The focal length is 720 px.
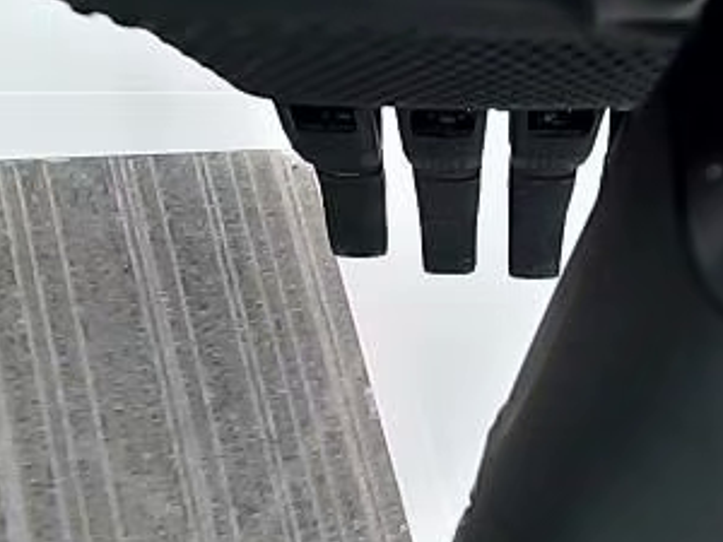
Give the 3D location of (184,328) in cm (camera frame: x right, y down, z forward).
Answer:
(-14.1, 4.8, 61.7)

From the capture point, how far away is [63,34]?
498 millimetres

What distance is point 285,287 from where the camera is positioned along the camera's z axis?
65.3cm

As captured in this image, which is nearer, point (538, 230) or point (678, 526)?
point (678, 526)

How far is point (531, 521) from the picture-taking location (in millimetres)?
57

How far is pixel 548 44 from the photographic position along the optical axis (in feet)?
0.21

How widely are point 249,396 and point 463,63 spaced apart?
0.56m

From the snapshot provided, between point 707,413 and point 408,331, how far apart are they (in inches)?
20.01

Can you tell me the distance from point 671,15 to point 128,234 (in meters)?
0.62

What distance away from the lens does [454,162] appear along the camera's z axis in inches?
5.13

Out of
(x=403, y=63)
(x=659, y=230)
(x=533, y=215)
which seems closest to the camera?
(x=659, y=230)

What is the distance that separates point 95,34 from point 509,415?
502 mm

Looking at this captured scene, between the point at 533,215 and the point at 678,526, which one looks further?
the point at 533,215

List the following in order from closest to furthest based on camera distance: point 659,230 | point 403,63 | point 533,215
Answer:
point 659,230 → point 403,63 → point 533,215

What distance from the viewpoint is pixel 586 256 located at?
2.06 inches

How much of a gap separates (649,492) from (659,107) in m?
0.03

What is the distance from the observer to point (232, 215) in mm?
666

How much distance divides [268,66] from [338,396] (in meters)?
0.56

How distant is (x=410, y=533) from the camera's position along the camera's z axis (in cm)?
60.0

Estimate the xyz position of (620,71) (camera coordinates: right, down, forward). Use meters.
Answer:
(0.026, -0.020, 0.070)

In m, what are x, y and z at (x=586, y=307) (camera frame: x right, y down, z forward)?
(0.017, 0.003, 0.052)

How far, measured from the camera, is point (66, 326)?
23.40 inches

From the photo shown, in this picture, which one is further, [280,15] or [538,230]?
[538,230]
